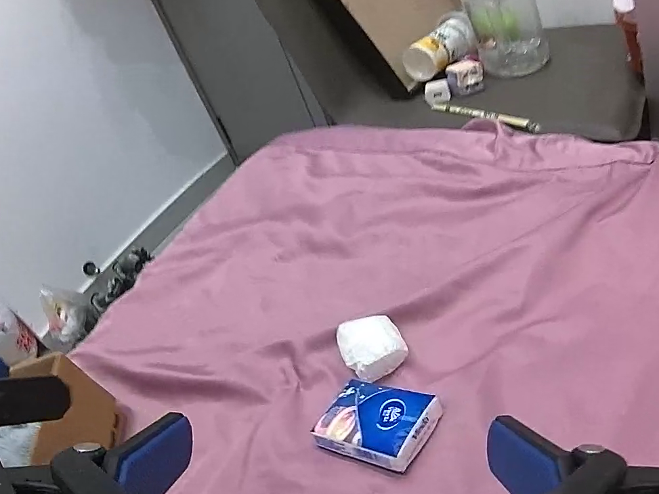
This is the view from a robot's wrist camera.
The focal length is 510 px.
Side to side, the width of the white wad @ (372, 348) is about 5 cm.
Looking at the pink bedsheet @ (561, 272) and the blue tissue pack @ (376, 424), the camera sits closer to the blue tissue pack.
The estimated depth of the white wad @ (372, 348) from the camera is 35 cm.
